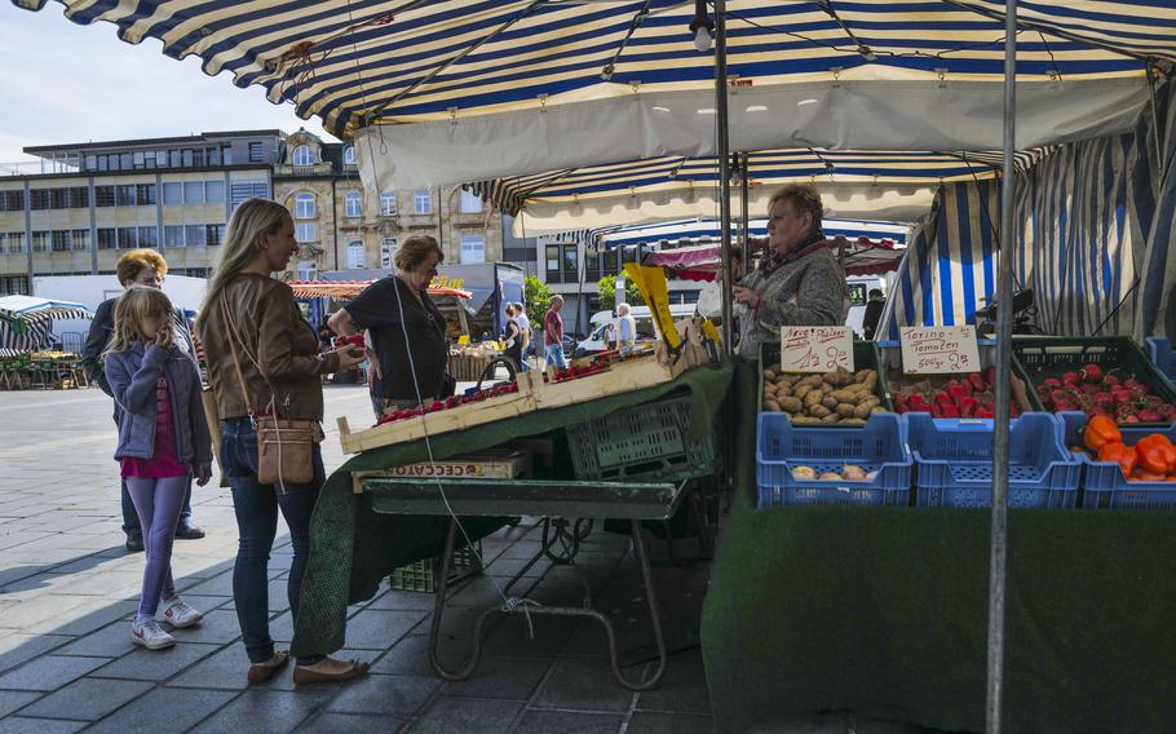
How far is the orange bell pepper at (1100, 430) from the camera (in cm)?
298.8
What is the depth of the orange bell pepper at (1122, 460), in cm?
285.0
